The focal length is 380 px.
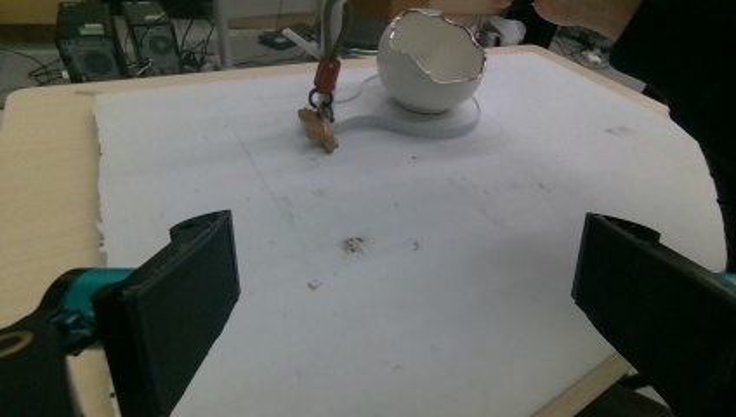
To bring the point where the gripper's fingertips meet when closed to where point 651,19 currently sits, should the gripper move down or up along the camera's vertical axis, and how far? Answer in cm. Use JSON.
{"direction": "up", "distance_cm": 13.2}

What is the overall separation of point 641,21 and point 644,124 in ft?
1.435

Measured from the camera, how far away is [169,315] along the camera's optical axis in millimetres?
62

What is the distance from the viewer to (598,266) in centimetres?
8.6

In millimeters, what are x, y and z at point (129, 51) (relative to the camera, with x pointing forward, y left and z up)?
(1608, 1029, 677)

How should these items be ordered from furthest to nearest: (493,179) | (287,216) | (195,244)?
1. (493,179)
2. (287,216)
3. (195,244)

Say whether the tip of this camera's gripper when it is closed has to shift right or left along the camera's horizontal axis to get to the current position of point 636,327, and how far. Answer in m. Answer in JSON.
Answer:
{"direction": "right", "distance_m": 0.044}

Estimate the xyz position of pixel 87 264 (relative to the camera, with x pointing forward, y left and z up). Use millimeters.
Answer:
(296, 222, -45)

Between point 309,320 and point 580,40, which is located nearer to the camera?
point 309,320

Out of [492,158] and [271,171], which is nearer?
[271,171]

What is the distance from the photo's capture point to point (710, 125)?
24.5 centimetres

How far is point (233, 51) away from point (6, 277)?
225.3 cm

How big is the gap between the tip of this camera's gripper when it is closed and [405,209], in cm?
25.6

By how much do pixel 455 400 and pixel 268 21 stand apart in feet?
8.776

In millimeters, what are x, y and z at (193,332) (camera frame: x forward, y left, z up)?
(69, 32, -23)

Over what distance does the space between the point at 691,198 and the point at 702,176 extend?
0.249 ft

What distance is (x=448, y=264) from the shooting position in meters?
0.322

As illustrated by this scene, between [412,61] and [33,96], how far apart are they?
47.3 cm

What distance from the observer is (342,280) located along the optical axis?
0.295 metres

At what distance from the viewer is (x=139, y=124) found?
1.375ft

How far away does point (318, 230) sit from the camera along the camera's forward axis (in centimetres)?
33.3

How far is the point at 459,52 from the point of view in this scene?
0.501 m

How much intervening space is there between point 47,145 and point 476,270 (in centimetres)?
46.1

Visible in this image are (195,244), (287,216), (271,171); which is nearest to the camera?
(195,244)

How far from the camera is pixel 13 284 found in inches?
10.88

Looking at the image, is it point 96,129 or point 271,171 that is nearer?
point 271,171

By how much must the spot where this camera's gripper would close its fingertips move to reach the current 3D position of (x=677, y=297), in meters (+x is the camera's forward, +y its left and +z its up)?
(-0.048, -0.045, -0.008)
